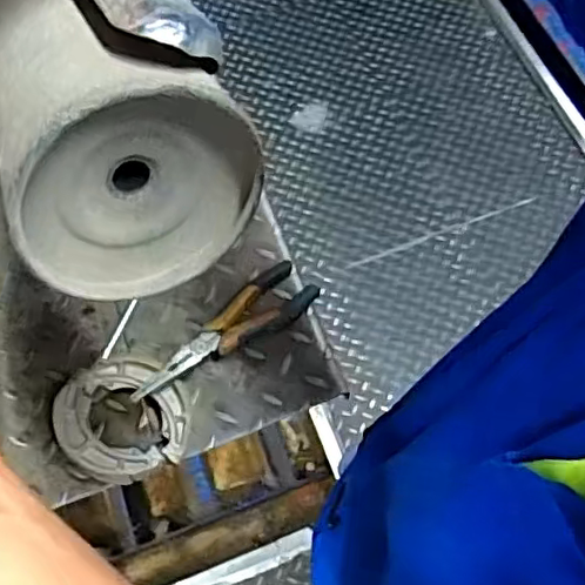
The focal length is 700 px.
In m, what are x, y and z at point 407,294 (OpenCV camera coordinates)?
(0.291, 0.004, 1.791)

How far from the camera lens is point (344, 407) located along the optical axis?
1658mm

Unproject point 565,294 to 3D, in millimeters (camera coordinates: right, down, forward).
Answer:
(124, 1, 322)

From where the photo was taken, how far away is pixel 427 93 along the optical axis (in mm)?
1951

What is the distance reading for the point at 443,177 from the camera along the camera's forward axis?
1912 mm

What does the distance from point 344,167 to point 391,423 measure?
1.49 meters

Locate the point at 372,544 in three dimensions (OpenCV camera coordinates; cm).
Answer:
(5.4, 16.8, 47.4)

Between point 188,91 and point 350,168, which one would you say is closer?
point 188,91

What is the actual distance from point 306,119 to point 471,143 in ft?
1.52

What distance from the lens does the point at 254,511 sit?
171.8cm

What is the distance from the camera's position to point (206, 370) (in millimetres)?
664

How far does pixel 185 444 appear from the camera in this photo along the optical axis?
62.2cm

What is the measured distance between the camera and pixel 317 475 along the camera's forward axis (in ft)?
5.51

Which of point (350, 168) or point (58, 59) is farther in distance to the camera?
point (350, 168)

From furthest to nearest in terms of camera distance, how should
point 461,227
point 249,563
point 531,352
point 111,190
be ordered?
point 461,227 > point 249,563 > point 531,352 > point 111,190

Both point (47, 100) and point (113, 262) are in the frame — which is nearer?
point (47, 100)

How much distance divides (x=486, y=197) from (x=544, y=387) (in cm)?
165.3

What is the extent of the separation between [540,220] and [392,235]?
0.39 m

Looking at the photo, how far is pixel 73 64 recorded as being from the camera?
0.26 m

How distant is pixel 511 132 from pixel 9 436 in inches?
65.41

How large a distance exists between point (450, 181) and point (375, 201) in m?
0.21

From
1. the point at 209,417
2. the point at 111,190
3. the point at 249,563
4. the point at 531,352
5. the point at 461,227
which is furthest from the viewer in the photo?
the point at 461,227

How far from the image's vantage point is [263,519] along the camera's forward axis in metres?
1.71
